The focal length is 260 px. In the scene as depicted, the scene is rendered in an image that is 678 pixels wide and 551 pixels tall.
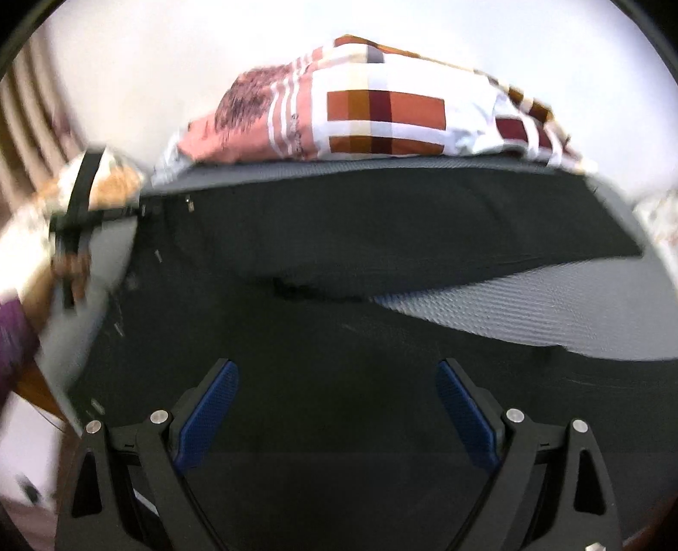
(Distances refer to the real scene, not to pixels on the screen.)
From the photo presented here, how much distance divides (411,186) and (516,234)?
0.135 m

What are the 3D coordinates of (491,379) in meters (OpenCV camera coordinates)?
(0.106, 0.071, 0.151)

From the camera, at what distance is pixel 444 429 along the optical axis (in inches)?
5.32

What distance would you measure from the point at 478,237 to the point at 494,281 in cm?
5.0

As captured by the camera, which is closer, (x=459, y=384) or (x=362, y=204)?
(x=459, y=384)

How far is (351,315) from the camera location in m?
0.198

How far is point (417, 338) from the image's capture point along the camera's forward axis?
18.1 centimetres

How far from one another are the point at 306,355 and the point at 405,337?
0.236ft

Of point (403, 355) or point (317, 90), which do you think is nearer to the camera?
point (403, 355)

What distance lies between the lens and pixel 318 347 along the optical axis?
0.594 ft

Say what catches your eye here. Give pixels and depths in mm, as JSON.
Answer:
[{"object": "pants", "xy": [339, 236], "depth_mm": 253}, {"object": "mat", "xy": [553, 305], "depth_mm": 181}]

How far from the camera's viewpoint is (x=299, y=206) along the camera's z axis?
0.294 metres

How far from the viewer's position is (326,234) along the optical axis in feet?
0.843

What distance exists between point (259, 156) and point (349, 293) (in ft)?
1.024

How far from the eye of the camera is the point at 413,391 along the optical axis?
0.154 meters

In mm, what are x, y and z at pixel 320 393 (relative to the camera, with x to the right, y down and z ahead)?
(-12, 76, 159)

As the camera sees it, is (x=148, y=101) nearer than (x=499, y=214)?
No

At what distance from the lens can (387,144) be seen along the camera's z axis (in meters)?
0.332
